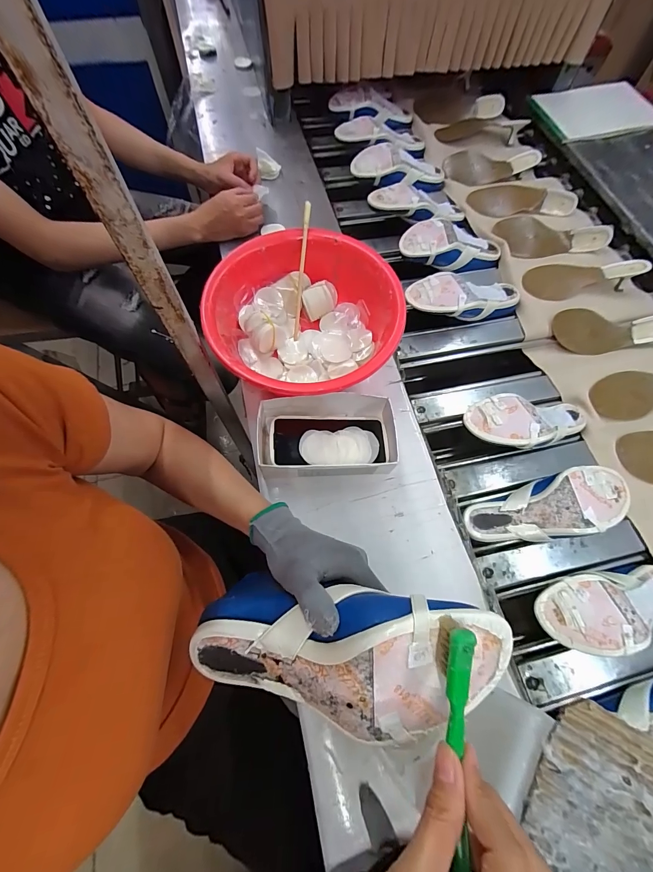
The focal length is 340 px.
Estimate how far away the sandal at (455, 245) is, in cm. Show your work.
Edge pixels: (405, 230), (497, 264)
Actual span: about 19.7 cm
Apparent span = sqrt((497 - 405)^2 + (264 - 230)^2) = 98 px
Distance from the camera = focal length * actual span / apparent span = 340 * 19.7 / 98 = 68.3 cm
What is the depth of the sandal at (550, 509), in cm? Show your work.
Edge pixels: (463, 522), (629, 492)
Actual span: about 23.9 cm
Apparent span = sqrt((629 - 463)^2 + (522 - 492)^2) = 169 px
Distance from the camera = focal length * actual span / apparent span = 340 * 23.9 / 169 = 48.1 cm
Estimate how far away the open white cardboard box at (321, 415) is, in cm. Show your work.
Edge pixels: (256, 438), (396, 432)
Actual span: about 20.0 cm
Apparent span = sqrt((396 - 256)^2 + (438 - 432)^2) = 140 px
Distance from the camera = focal length * actual span / apparent span = 340 * 20.0 / 140 = 48.6 cm
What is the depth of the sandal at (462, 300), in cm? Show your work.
Edge pixels: (406, 288), (515, 309)
Actual span: about 20.5 cm
Apparent span = sqrt((515 - 406)^2 + (309 - 288)^2) = 111 px
Distance from the camera = focal length * actual span / apparent span = 340 * 20.5 / 111 = 62.8 cm
